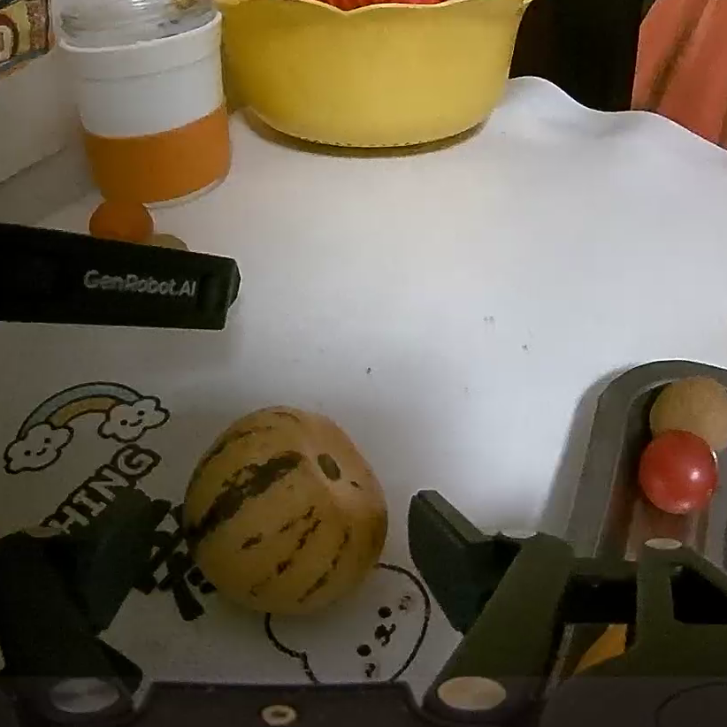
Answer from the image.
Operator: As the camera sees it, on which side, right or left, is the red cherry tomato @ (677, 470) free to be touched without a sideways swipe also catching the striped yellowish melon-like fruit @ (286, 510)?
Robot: right
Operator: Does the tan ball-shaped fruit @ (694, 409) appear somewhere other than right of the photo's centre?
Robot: no
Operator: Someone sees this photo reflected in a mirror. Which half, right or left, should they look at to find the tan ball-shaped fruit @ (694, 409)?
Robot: left
